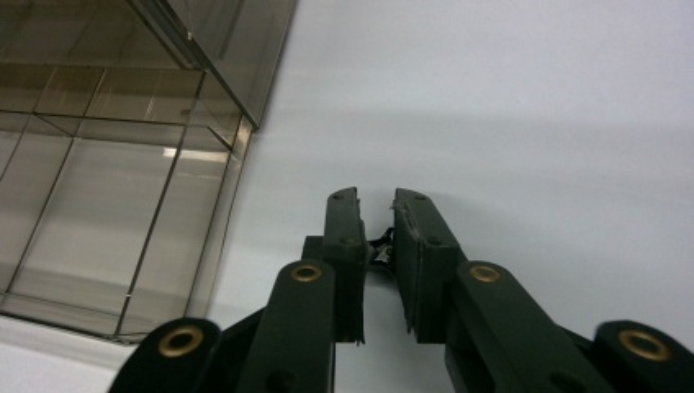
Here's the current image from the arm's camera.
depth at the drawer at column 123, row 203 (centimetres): 14
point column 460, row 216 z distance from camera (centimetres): 12
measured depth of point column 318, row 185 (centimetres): 13
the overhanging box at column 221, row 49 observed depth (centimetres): 11
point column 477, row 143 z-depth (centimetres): 12
